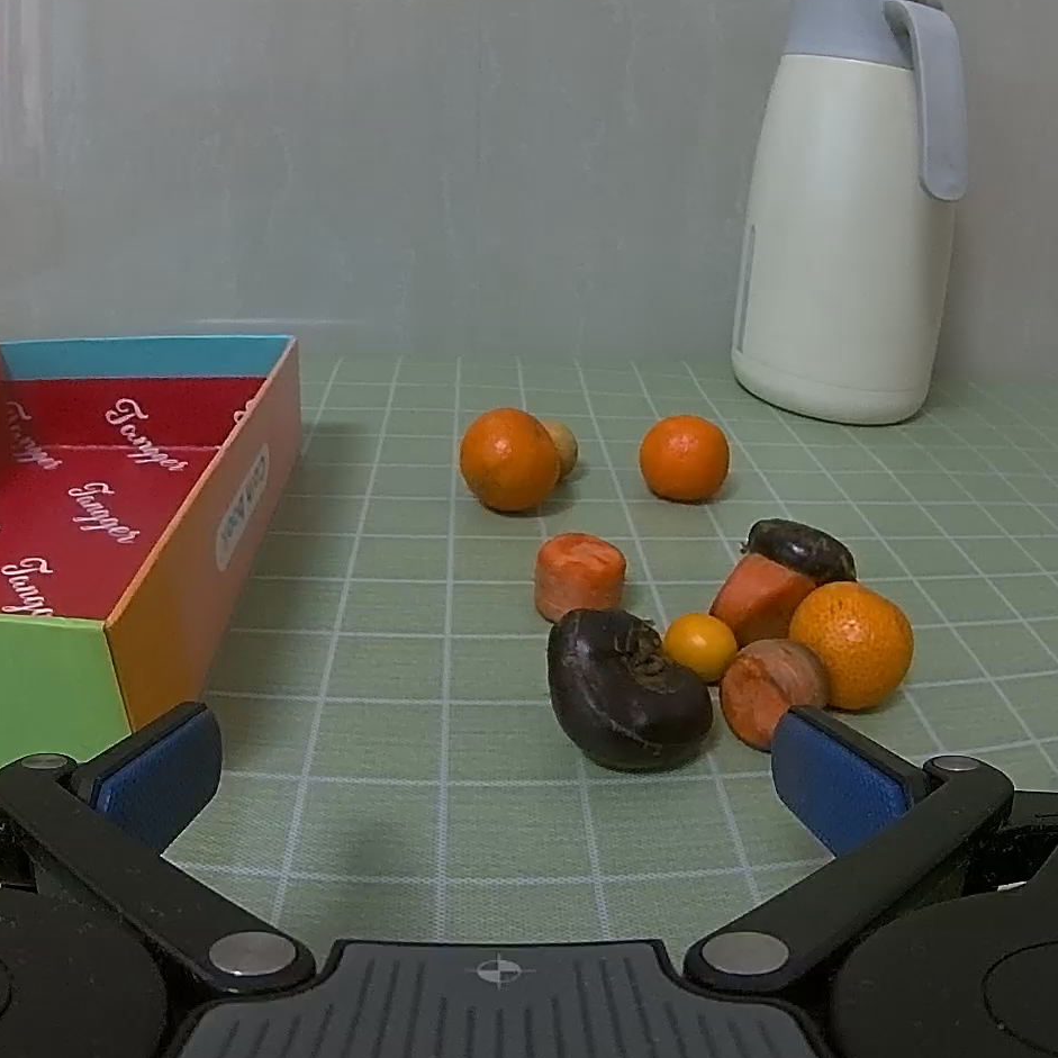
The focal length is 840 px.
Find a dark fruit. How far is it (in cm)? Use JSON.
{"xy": [634, 708], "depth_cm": 20.6}
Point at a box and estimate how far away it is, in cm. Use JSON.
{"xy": [16, 567], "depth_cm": 28.3}
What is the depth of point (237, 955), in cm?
6.1
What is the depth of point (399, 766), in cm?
21.5
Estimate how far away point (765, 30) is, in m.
0.471
